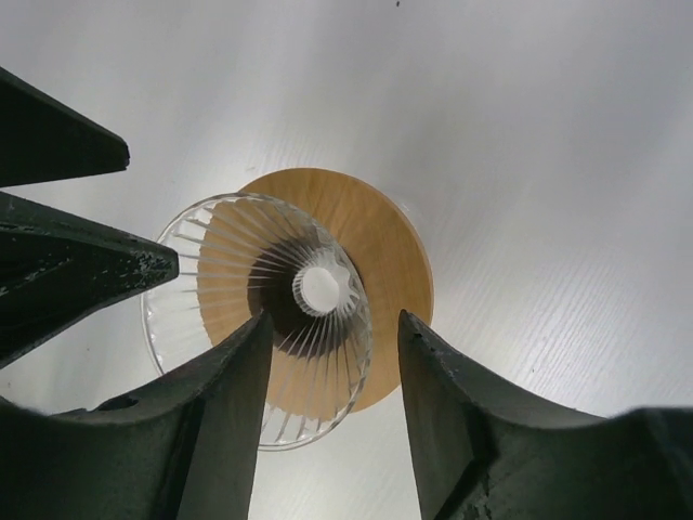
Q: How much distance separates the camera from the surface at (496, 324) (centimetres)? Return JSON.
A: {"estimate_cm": 31.4}
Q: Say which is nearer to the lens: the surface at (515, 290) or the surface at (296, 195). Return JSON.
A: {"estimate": "surface at (296, 195)"}
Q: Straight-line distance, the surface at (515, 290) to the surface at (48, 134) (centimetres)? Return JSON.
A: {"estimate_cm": 28.5}
